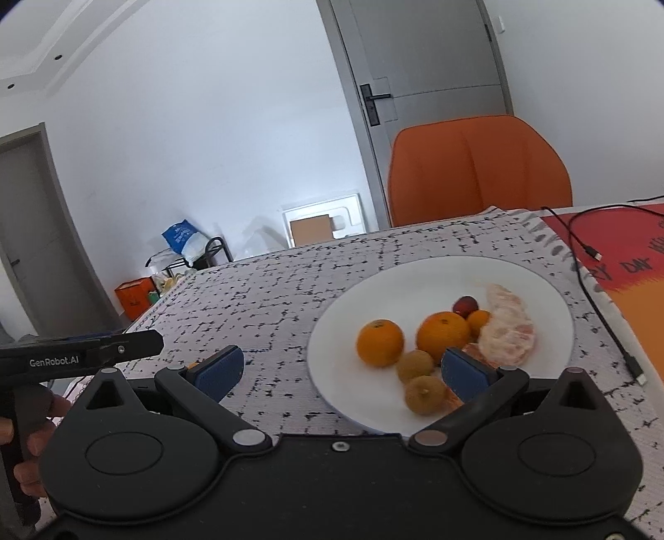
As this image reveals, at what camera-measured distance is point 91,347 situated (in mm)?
140

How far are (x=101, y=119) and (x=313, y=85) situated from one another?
168.3cm

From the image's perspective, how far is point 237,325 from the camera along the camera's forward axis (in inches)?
13.88

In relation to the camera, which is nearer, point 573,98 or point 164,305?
point 164,305

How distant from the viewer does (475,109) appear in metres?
1.35

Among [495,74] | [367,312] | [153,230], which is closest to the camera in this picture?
[367,312]

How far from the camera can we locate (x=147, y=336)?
185 mm

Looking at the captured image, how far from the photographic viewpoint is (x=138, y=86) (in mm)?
1474

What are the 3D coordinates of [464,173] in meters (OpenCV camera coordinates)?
(0.300, -0.245, 0.687)

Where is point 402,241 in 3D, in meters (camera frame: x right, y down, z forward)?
(0.092, -0.049, 0.454)

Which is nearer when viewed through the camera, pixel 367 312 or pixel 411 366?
pixel 411 366

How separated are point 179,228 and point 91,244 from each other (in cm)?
113.3

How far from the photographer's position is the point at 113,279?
2.25 m

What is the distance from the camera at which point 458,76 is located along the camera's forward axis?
128.5 centimetres

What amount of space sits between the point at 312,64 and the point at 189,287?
1419mm

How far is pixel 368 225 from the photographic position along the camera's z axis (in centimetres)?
175.7

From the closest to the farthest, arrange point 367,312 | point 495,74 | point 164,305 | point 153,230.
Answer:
point 367,312 → point 164,305 → point 495,74 → point 153,230

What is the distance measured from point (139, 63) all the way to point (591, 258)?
2447 mm

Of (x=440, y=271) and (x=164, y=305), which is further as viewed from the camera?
(x=164, y=305)

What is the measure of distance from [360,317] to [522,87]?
59.25 inches

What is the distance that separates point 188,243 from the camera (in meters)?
1.78

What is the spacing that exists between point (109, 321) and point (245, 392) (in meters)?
2.83

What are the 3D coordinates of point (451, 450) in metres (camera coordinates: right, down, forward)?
(0.022, 0.036, 0.052)
